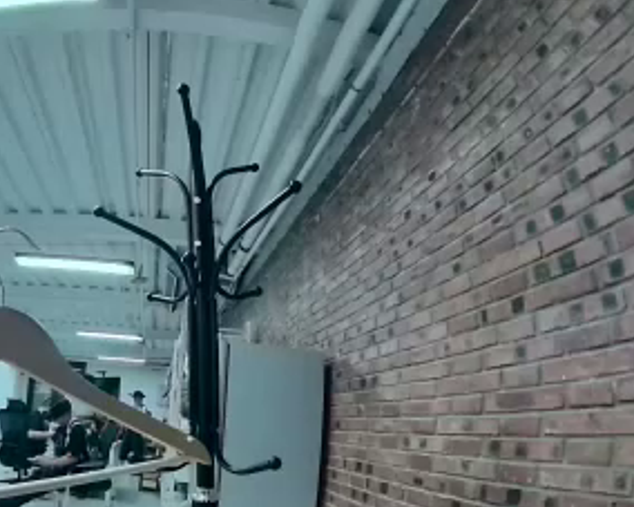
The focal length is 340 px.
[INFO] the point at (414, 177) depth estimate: 1.49 m
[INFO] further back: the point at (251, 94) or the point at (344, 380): The point at (251, 94)
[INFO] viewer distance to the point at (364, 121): 1.94 m
